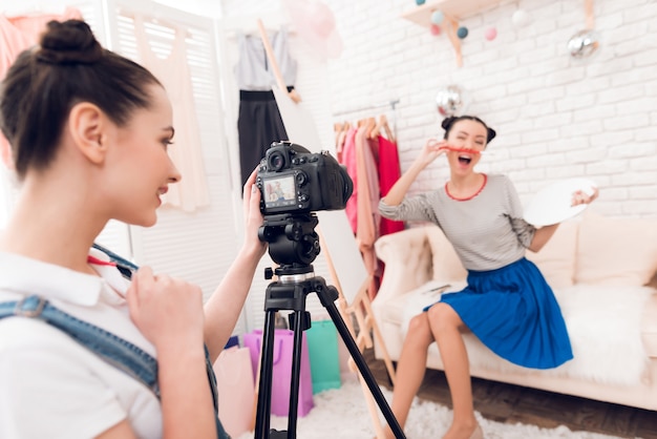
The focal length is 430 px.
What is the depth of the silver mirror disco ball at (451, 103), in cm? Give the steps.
Endpoints: (449, 85), (449, 116)
Actual span ≈ 19.1 cm
Span in pixels = 116 - 85 = 31 px
Distance = focal length · actual span / span in pixels = 430 · 19.1 / 31 = 264.9 cm
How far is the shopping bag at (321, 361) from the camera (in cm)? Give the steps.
Endpoints: (320, 320), (328, 390)
Actual span ≈ 35.3 cm
Span in pixels = √((328 - 320)² + (390 - 320)²) = 70 px
Distance = focal length · actual span / span in pixels = 430 · 35.3 / 70 = 216.8 cm
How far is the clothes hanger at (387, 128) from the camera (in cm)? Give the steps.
Endpoints: (379, 118), (396, 140)
Actual span ≈ 19.4 cm
Span in pixels = √((396 - 379)² + (140 - 118)²) = 28 px
Distance = focal length · actual span / span in pixels = 430 · 19.4 / 28 = 297.9 cm
